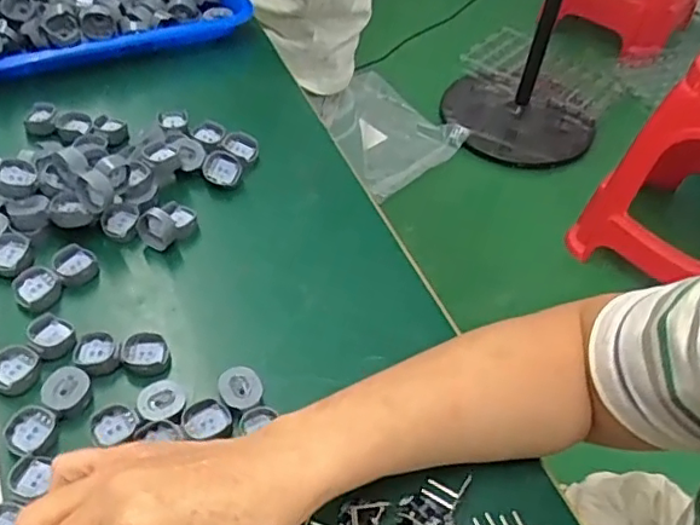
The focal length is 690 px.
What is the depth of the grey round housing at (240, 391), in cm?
42.1
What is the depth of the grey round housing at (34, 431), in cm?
39.8
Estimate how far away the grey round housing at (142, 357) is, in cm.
43.3
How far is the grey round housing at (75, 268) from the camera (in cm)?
47.5
